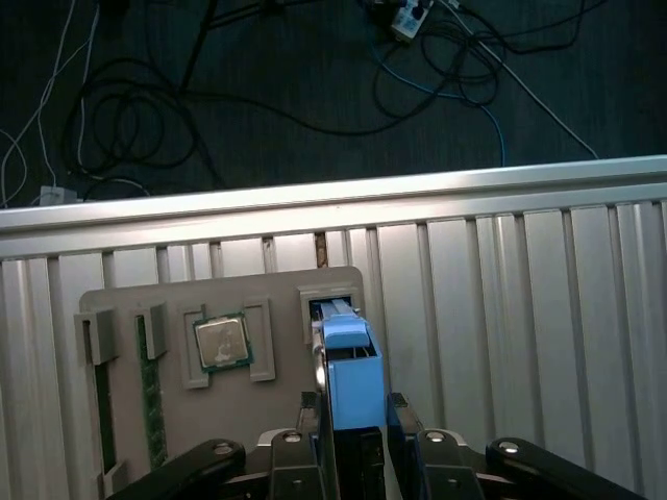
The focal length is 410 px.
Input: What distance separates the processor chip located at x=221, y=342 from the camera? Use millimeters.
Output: I'd estimate 293 mm.
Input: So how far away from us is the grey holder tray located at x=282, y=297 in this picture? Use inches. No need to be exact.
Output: 12 in, roughly.
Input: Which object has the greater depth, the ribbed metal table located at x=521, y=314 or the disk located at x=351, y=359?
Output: The more distant is the ribbed metal table.
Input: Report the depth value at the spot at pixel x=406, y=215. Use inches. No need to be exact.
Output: 13 in, roughly.
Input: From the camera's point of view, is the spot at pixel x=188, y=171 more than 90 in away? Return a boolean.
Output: false
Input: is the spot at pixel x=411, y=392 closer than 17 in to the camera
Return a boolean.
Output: true
